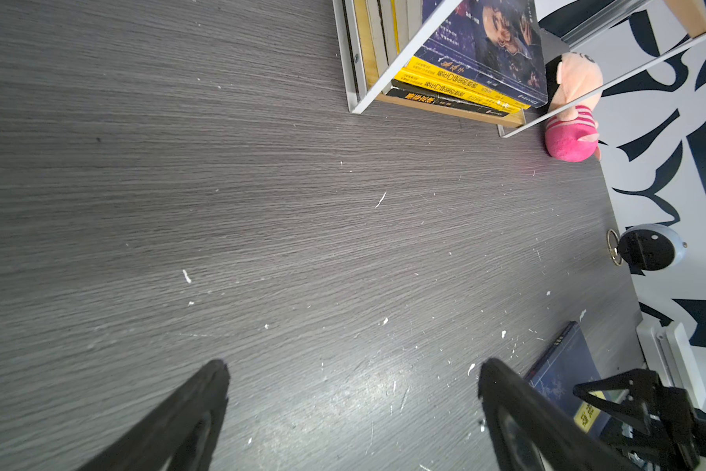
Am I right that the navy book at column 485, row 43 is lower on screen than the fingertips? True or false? False.
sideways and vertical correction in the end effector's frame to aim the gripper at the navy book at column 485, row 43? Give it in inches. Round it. Right 5 in, up 5 in.
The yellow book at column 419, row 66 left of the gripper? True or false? False.
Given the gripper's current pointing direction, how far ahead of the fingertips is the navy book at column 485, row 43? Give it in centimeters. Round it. 26 cm.
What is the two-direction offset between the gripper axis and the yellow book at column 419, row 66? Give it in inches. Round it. Right 3 in, up 4 in.
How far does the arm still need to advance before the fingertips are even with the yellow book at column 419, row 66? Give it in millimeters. 215 mm.
